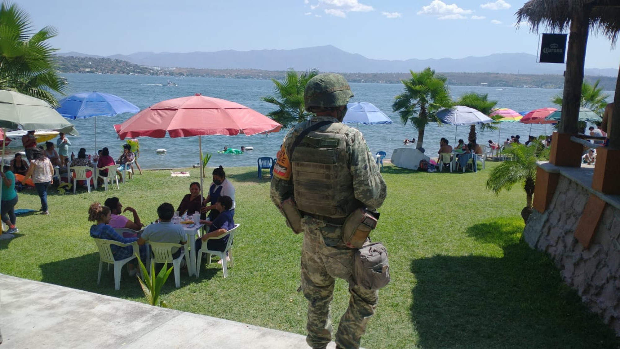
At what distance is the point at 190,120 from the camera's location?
7.19 meters

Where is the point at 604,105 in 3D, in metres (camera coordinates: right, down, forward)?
(12.62, -2.94, 20.72)

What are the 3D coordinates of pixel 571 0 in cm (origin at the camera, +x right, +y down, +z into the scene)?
(350, -232, 647)

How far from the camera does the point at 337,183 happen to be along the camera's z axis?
3209mm

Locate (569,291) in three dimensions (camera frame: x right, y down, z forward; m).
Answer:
(2.85, 1.28, 5.31)

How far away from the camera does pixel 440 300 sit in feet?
18.1

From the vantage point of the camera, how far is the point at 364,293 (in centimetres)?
328

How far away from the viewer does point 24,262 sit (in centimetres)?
705

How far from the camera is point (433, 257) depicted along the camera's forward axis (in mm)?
7094

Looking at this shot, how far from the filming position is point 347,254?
3.30 m

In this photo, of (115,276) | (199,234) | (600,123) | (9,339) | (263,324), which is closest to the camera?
(9,339)

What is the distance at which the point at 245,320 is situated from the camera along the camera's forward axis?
5043mm

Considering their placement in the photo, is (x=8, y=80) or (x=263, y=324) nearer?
(x=263, y=324)

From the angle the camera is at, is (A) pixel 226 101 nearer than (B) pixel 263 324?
No

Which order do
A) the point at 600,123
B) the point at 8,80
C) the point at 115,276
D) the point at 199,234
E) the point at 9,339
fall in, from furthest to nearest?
1. the point at 600,123
2. the point at 8,80
3. the point at 199,234
4. the point at 115,276
5. the point at 9,339

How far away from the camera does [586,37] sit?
6.73 meters

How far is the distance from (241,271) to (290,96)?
1057 centimetres

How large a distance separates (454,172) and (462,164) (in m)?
0.44

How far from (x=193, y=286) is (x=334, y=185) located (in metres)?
3.65

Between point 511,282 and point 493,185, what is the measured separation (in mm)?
3002

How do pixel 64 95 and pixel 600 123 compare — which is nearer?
pixel 64 95

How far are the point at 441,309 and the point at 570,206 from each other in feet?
7.33

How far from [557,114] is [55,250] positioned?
16772 mm
